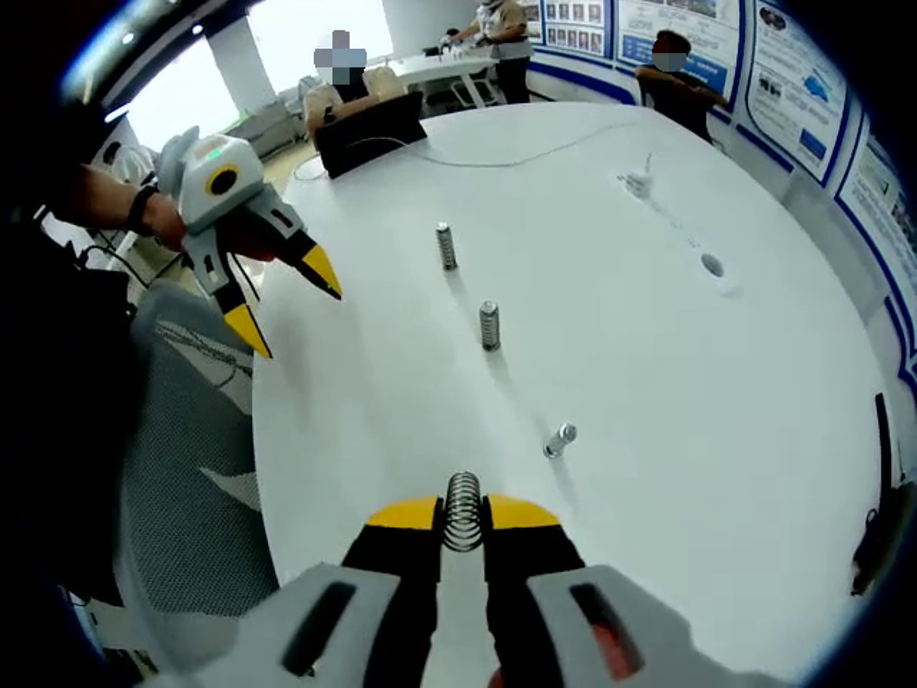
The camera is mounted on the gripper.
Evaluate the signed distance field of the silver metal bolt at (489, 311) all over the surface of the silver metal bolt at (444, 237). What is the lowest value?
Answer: 0.097 m
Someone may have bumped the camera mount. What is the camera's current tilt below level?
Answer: 59°
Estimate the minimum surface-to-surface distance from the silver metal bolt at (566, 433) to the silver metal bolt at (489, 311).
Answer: 0.094 m
